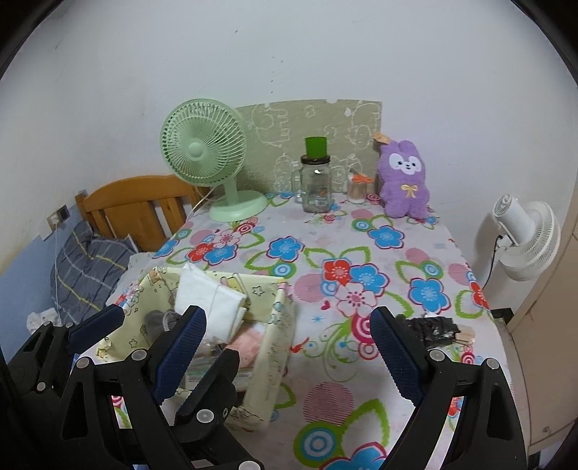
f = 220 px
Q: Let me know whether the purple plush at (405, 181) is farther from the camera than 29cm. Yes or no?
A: Yes
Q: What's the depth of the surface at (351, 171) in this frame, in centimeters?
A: Around 61.8cm
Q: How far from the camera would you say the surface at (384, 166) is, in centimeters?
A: Around 51.2cm
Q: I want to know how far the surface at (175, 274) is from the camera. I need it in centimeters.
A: Around 27.5cm
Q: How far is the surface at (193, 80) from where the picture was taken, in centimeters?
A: Around 50.7cm
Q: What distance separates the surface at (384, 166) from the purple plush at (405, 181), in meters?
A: Around 0.067m
